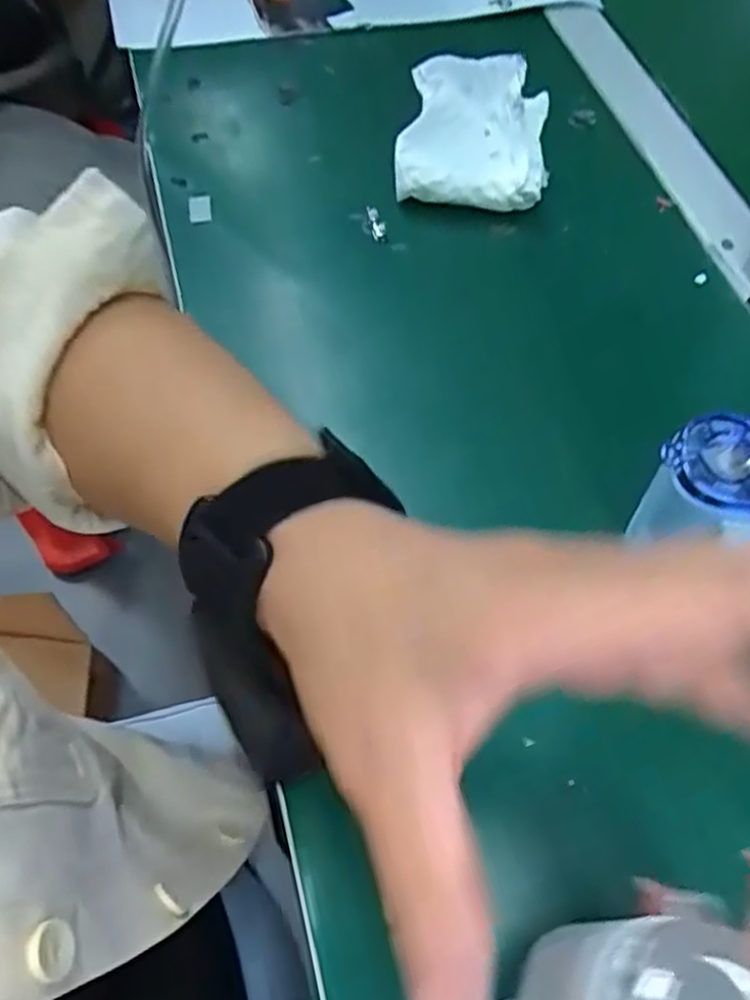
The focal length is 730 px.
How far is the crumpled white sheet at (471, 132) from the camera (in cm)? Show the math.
Opposite edges: (490, 55), (489, 211)
True size ≈ 8.8 cm
Apparent size = √((490 − 489)² + (211 − 55)²) = 156 px
Distance = focal length × true size / apparent size = 730 × 8.8 / 156 = 41.2 cm
